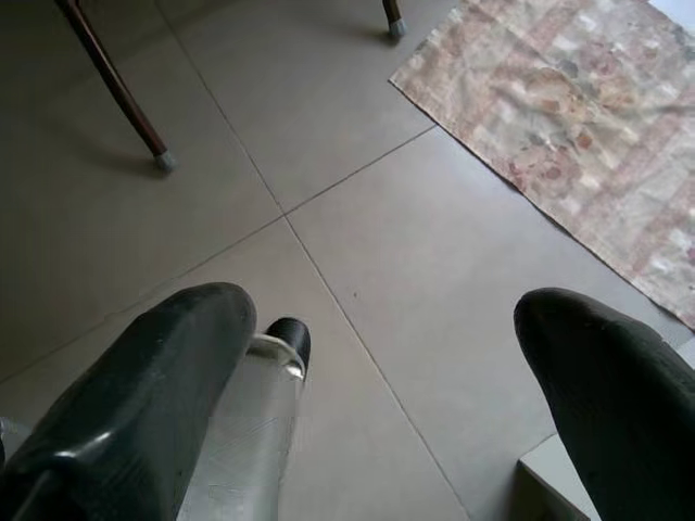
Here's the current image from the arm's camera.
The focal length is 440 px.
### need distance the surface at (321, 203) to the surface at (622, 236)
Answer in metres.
0.488m

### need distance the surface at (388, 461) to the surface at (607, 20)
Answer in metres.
0.810m

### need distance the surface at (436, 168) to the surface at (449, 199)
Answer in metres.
0.053m

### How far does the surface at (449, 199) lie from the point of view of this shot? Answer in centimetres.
69.9cm

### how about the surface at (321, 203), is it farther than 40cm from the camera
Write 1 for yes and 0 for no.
1

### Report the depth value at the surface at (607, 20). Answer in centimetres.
74.3cm

